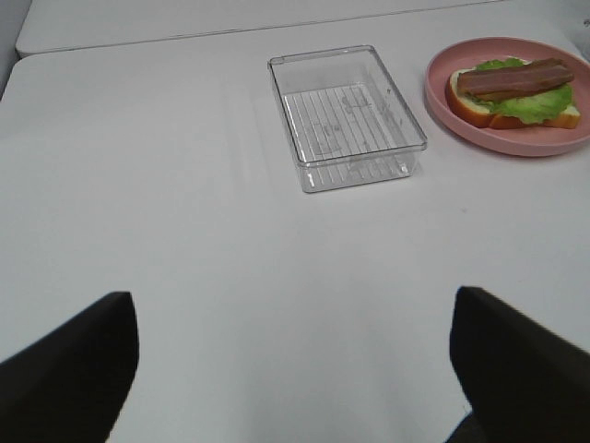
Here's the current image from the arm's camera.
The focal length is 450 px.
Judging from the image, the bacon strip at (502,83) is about 12.8 centimetres long.
